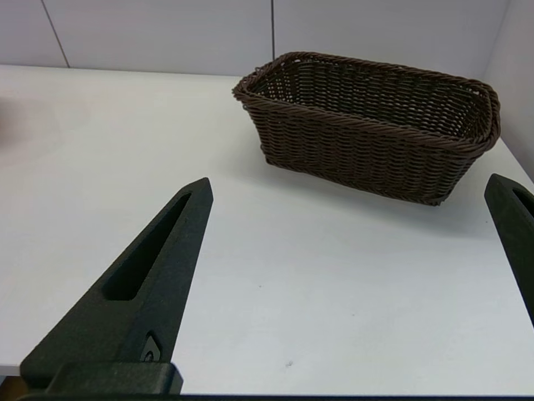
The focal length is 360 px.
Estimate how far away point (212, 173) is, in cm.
44.7
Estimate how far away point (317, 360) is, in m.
0.27
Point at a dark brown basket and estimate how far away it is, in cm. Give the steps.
Location: (367, 126)
Edge pixels: (236, 99), (489, 150)
Apparent size = √((489 - 236)² + (150 - 99)²) = 258 px
Physical size ≈ 26.2 cm
Distance from the camera = focal length × physical size / apparent size = 360 × 26.2 / 258 = 36.6 cm
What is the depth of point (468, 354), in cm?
27.3
